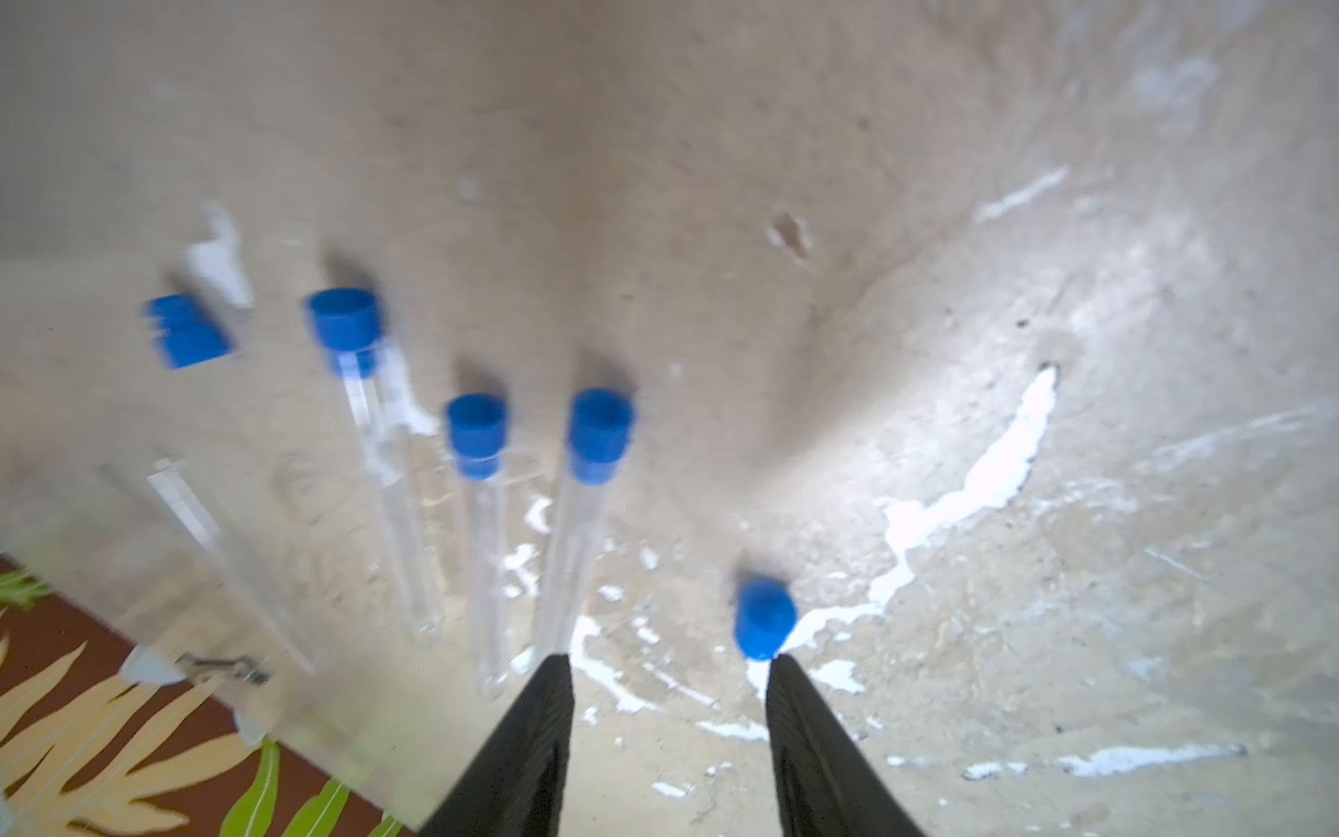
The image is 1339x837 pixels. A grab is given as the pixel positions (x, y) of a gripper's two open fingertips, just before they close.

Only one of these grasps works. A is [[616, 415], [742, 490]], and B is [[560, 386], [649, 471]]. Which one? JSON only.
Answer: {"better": "B", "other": "finger_hits_object"}

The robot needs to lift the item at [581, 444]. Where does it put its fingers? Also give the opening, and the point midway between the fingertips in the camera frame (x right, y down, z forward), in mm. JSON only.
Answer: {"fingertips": [[545, 393], [666, 467]], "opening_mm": 37, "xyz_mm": [-16, 3, 124]}

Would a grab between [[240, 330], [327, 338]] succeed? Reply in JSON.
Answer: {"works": false, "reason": "misses"}

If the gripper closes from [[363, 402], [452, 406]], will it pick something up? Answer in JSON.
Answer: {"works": false, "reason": "misses"}

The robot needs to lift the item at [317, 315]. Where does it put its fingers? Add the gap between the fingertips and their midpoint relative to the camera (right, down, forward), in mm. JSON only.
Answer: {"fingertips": [[331, 196], [407, 432]], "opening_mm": 66, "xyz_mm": [-82, -23, 132]}

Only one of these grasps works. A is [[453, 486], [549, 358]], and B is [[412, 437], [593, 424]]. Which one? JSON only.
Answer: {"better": "A", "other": "blocked"}

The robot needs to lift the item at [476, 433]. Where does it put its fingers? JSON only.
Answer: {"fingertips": [[453, 326], [522, 508]]}

